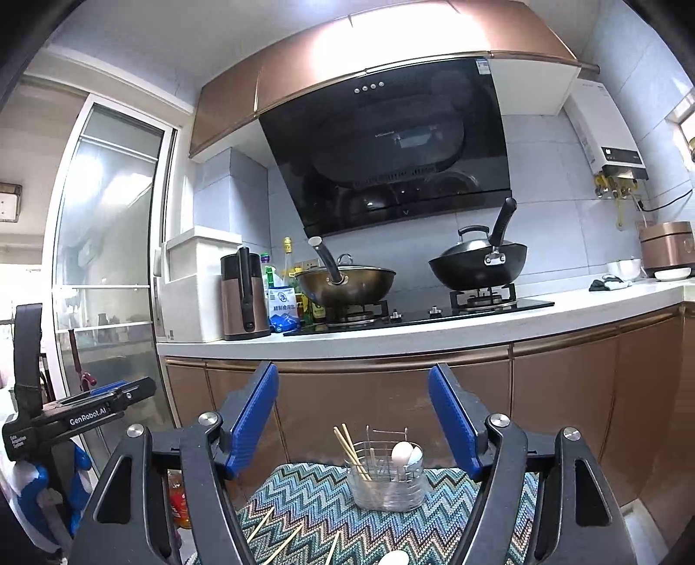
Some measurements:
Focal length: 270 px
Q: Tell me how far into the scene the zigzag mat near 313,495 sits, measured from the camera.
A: About 46.5 cm.
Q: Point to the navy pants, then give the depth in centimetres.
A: Not in the image.
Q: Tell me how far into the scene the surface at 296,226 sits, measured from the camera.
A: About 125.4 cm.
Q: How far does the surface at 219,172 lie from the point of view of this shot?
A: About 102.1 cm.
